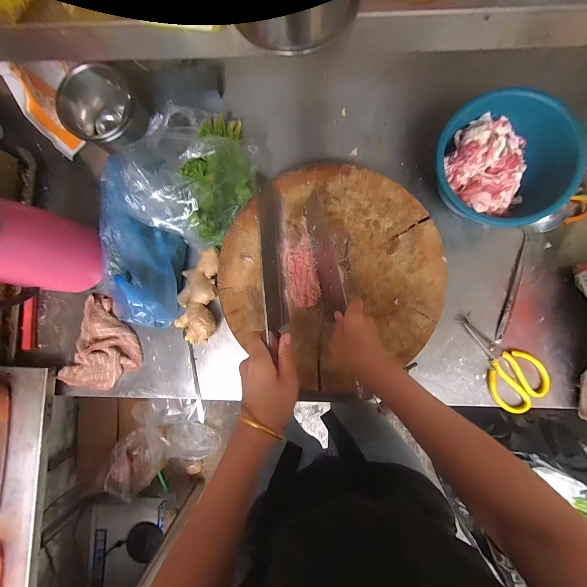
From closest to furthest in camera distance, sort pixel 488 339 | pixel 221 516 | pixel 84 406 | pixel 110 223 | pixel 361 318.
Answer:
pixel 221 516 → pixel 361 318 → pixel 110 223 → pixel 488 339 → pixel 84 406

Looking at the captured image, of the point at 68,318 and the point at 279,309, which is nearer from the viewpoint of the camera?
the point at 279,309

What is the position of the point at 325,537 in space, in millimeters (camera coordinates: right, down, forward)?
(42, 313, 345)

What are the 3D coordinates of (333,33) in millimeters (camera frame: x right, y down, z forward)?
(43, -284, 294)

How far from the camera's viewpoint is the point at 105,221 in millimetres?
475

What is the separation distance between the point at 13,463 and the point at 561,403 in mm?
1033

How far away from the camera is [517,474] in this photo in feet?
0.860

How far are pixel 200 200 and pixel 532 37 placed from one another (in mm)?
493

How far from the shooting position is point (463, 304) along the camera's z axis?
0.530 metres

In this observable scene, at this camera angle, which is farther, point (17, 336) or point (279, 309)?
point (17, 336)

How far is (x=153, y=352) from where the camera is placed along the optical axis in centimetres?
54.3

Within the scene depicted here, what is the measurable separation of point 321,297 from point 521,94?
46.5 cm

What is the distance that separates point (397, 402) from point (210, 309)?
37.0cm

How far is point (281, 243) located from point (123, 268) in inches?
12.84

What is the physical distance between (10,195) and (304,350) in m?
0.656

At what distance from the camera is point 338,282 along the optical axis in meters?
0.407

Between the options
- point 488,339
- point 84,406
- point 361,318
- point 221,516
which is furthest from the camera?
point 84,406

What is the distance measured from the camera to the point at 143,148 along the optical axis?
18.75 inches

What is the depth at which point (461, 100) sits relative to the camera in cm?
59.1

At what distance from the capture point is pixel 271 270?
329 millimetres

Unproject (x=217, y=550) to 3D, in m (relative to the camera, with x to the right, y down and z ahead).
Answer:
(-0.079, 0.266, 0.277)

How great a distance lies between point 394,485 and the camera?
377 millimetres
